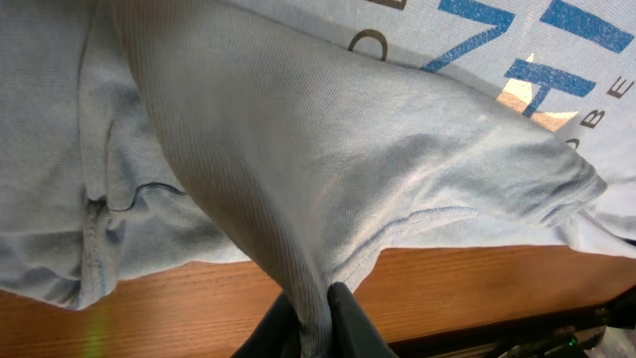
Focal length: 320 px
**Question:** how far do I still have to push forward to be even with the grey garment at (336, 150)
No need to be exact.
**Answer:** Approx. 41 millimetres.

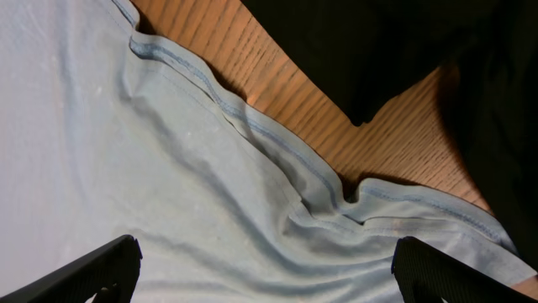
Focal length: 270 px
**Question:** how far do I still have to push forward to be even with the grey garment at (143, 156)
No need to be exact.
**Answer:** Approx. 144 millimetres.

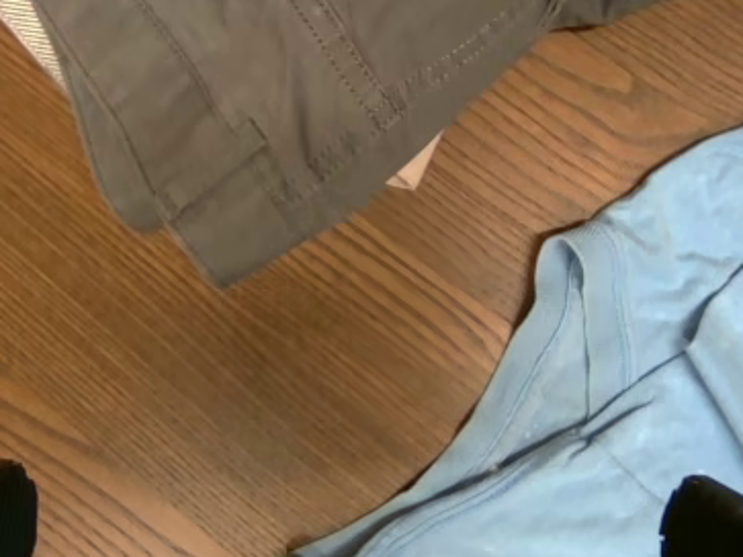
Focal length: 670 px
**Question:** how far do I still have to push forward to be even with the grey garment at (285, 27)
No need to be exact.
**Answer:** Approx. 182 millimetres.

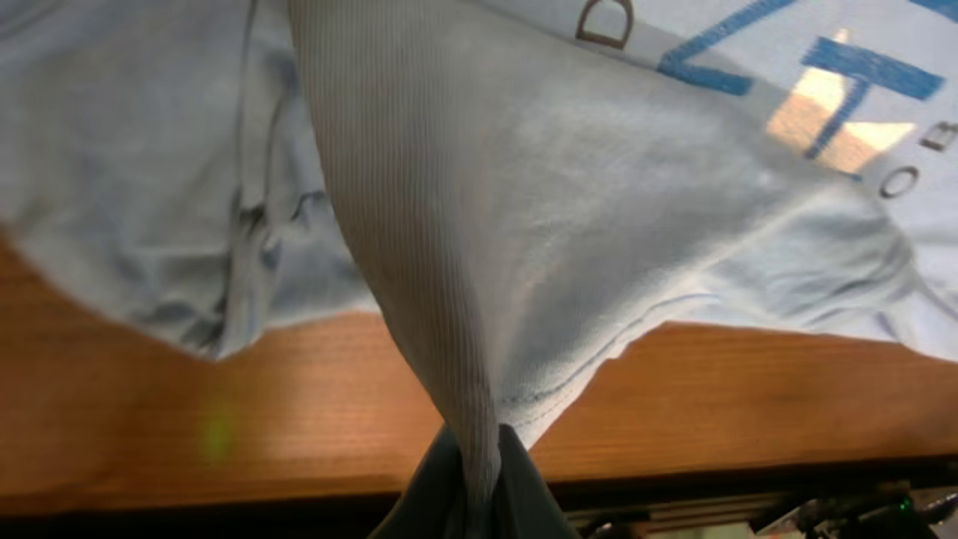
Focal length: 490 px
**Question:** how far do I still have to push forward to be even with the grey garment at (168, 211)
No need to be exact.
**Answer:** Approx. 46 millimetres.

